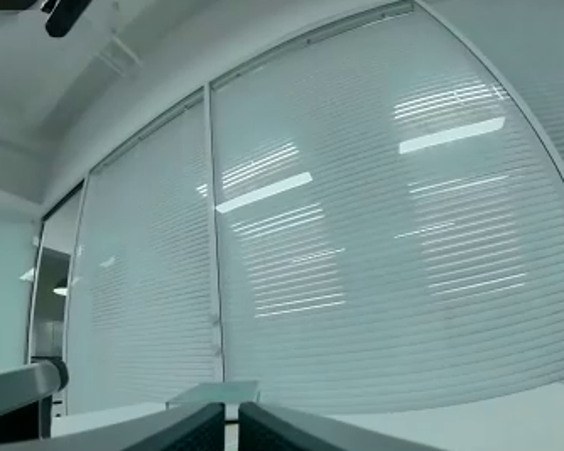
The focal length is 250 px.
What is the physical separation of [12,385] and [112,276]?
3.766 ft

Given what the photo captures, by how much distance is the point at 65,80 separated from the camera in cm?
170.9

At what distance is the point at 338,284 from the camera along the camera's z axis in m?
0.683

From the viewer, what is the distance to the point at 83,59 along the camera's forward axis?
1640 mm

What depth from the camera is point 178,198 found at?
1.050 metres

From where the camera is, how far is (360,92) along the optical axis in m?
0.911

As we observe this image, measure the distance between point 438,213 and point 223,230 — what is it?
0.663 m

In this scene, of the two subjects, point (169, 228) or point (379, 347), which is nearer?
point (379, 347)

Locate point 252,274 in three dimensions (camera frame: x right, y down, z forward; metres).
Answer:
(-0.090, 0.152, 0.786)

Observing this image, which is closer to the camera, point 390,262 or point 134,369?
point 390,262

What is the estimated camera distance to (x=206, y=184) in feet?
3.266

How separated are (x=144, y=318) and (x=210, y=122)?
0.923 metres

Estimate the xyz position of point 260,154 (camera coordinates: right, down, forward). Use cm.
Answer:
(-7.4, -26.6, 96.4)

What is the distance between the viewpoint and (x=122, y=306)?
0.941 meters

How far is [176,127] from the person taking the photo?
1269 mm

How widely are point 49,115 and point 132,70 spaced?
113.1 cm

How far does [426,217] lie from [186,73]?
1.500 metres

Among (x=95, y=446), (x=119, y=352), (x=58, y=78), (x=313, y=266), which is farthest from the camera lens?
(x=58, y=78)

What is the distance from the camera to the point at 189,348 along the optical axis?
2.470 feet

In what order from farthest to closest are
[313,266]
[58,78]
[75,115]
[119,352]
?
[75,115] > [58,78] > [119,352] > [313,266]

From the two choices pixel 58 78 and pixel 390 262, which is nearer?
pixel 390 262

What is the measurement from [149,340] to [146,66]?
2.066 m

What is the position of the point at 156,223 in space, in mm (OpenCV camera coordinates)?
(-550, -22, 1043)
